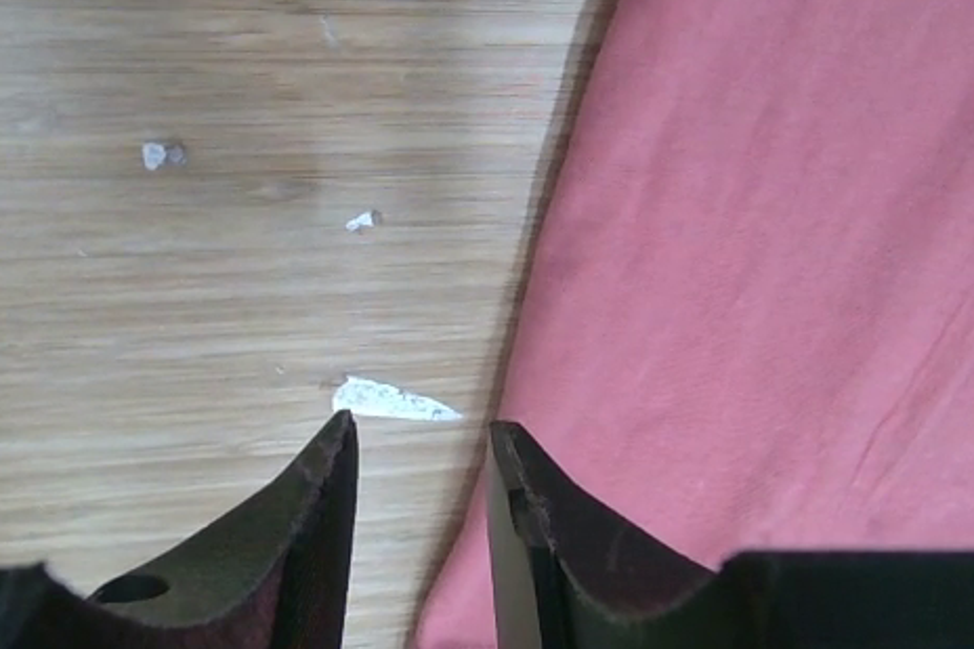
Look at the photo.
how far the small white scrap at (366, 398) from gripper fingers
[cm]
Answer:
6.9
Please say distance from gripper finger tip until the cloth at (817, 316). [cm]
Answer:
13.3
